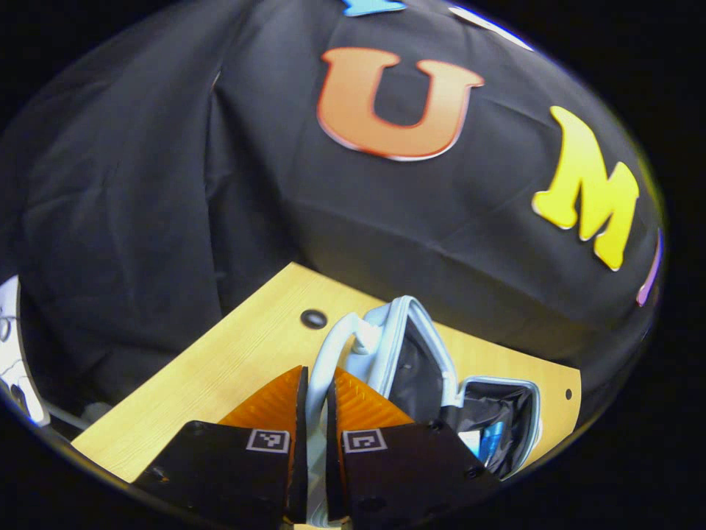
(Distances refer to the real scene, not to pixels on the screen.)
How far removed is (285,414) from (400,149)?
1.371ft

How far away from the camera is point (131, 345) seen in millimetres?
385

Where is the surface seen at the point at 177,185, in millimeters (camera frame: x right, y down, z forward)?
(-344, -185, 344)

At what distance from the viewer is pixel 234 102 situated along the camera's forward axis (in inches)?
11.81

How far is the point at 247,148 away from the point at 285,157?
8.7 cm

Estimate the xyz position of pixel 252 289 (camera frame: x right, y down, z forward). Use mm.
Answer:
(-276, 78, 598)

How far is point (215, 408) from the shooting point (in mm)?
212

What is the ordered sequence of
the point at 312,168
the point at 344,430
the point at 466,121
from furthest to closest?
1. the point at 312,168
2. the point at 466,121
3. the point at 344,430

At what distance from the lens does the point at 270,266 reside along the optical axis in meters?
0.56

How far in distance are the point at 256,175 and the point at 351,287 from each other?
0.35 m

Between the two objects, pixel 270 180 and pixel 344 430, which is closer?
pixel 344 430

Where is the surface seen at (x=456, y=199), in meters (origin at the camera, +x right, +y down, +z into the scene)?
(0.184, -0.129, 0.365)

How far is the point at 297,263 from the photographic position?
0.55 m

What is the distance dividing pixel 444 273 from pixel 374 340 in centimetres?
31.6

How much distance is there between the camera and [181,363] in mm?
242

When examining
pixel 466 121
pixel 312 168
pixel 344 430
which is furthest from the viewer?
pixel 312 168

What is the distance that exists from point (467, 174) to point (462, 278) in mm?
226

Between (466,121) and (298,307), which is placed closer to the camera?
(466,121)

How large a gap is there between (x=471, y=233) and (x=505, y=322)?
10.43 inches

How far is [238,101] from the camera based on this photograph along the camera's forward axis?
29.9 cm

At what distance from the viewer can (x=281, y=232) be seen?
1.660ft

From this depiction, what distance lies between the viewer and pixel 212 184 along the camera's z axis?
406 millimetres

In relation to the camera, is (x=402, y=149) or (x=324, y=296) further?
(x=324, y=296)
